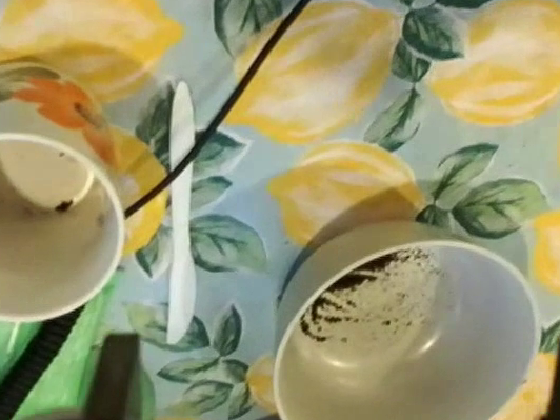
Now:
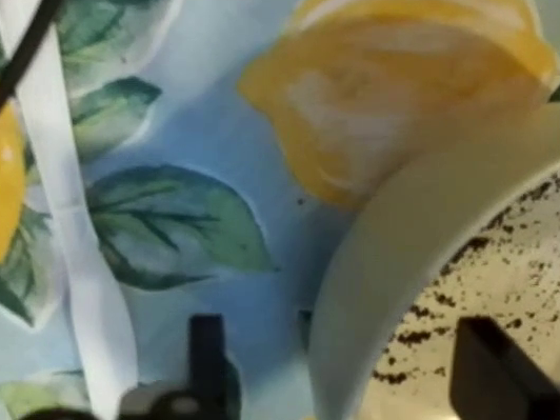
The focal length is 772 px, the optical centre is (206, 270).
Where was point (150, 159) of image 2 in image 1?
[220, 211]
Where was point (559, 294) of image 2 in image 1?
[412, 311]
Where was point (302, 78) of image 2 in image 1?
[297, 187]
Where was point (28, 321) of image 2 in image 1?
[150, 275]
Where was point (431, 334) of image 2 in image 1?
[342, 319]
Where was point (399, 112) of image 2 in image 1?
[341, 209]
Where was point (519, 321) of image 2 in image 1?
[389, 322]
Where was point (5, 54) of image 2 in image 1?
[171, 160]
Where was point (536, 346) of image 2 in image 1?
[397, 336]
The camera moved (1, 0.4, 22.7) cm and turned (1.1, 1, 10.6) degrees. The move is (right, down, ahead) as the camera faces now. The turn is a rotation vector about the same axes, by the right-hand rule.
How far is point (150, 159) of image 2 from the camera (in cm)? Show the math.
In image 1: (220, 211)
Lens distortion: small
Corrected for the turn = (220, 211) rotated by (-1.1, -1, -10.6) degrees = (197, 225)
Shift in y = 225 - 159 = 66 px
Pixels from centre = 225 - 270 = -45 px
Depth = (focal length × move down - pixels from centre × move ahead) / shift = (772 × 0.4 - (-45) × 22.7) / 66 = (308.8 - (-1021.5)) / 66 = 1330.3 / 66 = 20.2 cm
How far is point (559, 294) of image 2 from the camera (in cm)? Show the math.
In image 1: (412, 311)
Lens distortion: small
Corrected for the turn = (412, 311) rotated by (-1.1, -1, -10.6) degrees = (403, 288)
Shift in x = 403 - 559 = -156 px
Pixels from centre = 403 - 206 = 197 px
Depth = (focal length × move right - pixels from centre × move ahead) / shift = (772 × 1 - 197 × 22.7) / (-156) = (772 - 4471.9) / (-156) = -3699.9 / (-156) = 23.7 cm
